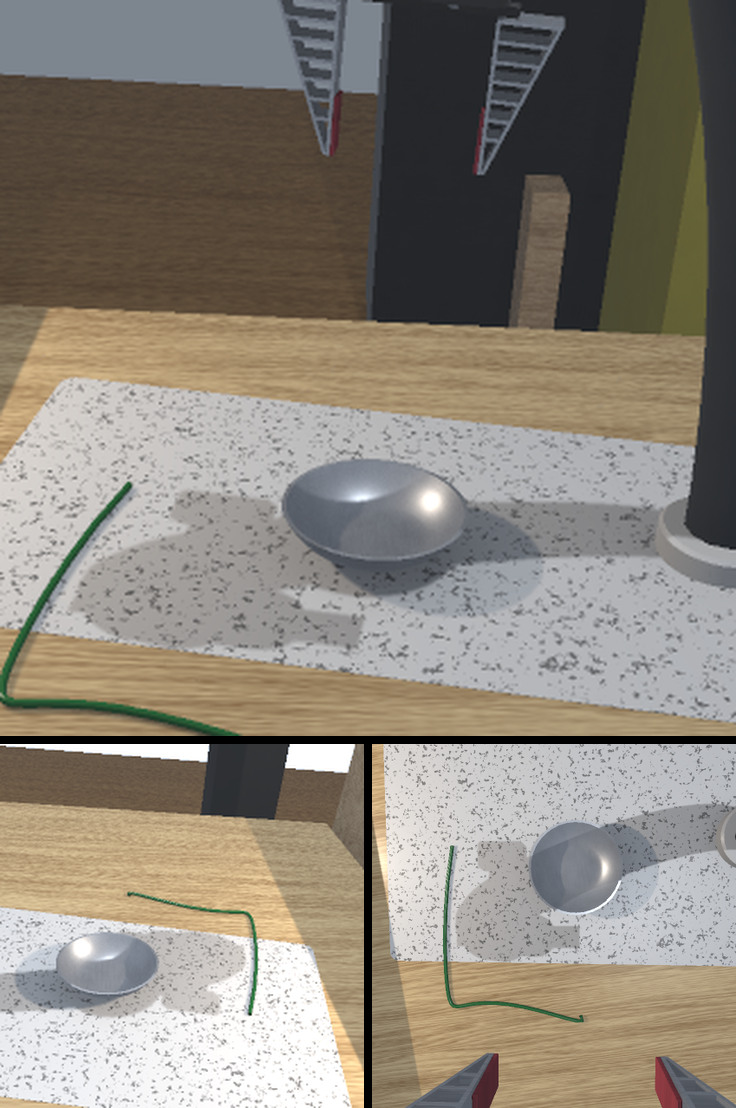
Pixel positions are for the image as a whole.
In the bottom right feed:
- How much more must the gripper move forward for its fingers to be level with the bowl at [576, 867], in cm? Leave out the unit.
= 30.6
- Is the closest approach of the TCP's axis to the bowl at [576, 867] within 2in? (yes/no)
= No.
